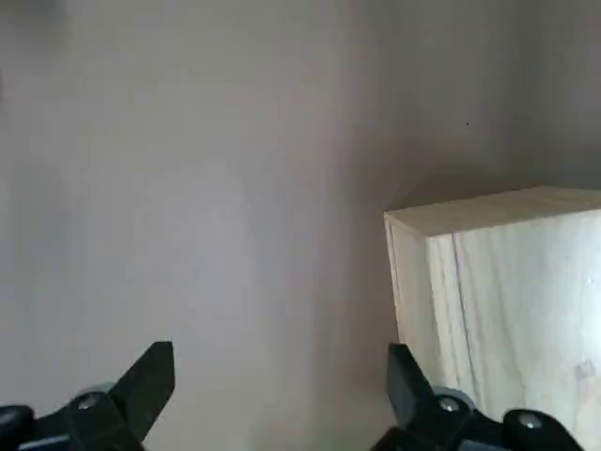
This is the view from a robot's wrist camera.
The camera is separated from the point at (46, 294) by 609 millimeters.
In camera coordinates, the point at (186, 248) has a depth of 597 millimeters.
The point at (569, 247) lies at roughly 398 millimeters from the camera.
The point at (510, 300) lies at roughly 411 millimeters from the camera.
By my estimate, the point at (161, 326) is 619 millimeters from the camera.
Seen from the camera, the point at (328, 154) lies at a depth of 569 millimeters.
The z-distance from the camera to the point at (150, 210) is 586 millimeters.
